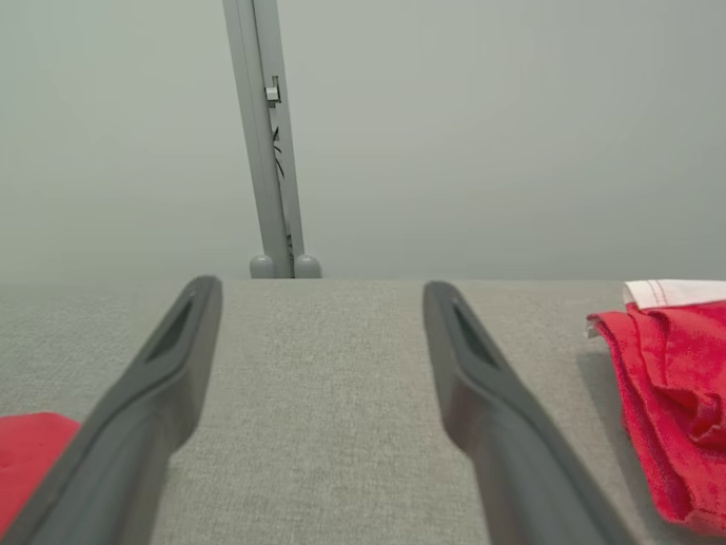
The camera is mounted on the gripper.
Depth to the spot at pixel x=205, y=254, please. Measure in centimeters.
79.3 centimeters
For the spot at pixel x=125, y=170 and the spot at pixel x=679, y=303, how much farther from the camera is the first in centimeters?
43.3 centimeters
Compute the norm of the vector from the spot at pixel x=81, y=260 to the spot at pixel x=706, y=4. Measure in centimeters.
92.4 centimeters
